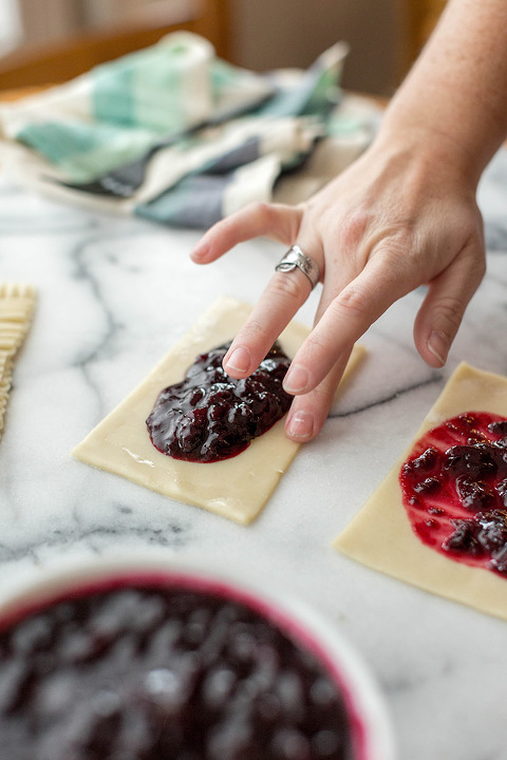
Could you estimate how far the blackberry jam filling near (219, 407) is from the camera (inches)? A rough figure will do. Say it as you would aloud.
Eighteen inches
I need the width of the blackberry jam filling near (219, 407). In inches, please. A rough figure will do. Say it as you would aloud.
Two inches
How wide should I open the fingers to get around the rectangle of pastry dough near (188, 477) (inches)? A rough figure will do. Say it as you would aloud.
Four inches
